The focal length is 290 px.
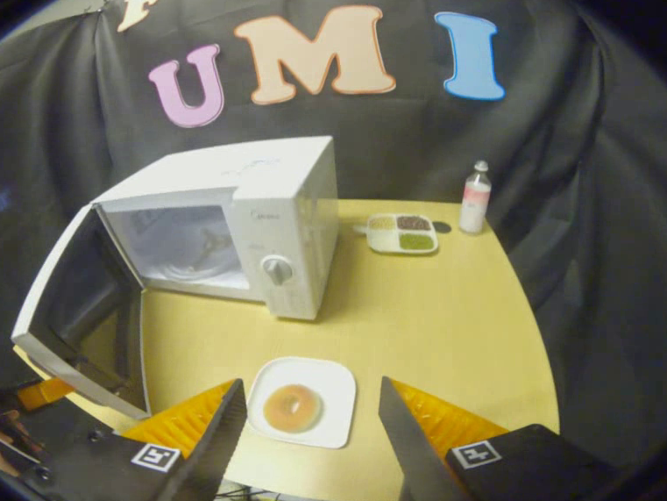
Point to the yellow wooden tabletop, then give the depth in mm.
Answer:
(435, 323), 409 mm

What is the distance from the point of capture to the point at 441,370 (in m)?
0.34

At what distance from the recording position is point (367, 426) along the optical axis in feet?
0.91

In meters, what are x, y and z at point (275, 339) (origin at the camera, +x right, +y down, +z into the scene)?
(-0.089, 0.156, 0.409)

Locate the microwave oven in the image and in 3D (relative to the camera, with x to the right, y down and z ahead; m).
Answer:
[242, 218], at (-0.111, -0.046, 0.329)

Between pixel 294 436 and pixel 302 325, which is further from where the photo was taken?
pixel 302 325

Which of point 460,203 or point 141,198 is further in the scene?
point 460,203

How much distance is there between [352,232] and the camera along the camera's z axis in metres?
0.64

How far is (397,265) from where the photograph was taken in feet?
1.76

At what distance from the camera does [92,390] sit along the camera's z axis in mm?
199

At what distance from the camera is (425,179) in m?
0.70

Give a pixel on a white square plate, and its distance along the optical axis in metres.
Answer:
[330,384], 0.333 metres

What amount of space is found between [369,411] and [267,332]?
0.708ft

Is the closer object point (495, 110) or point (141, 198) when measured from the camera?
point (141, 198)

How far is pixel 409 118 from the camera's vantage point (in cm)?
60.4

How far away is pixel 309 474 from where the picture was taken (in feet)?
0.74

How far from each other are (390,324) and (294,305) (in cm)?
15.3

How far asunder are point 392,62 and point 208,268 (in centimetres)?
66.6

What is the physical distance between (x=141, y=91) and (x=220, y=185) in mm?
634

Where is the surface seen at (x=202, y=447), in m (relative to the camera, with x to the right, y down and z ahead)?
(-0.046, 0.079, 0.067)

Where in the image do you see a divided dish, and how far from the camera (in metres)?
(401, 233), 0.607 metres

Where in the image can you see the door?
(80, 314)

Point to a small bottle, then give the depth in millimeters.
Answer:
(475, 200), 560 millimeters
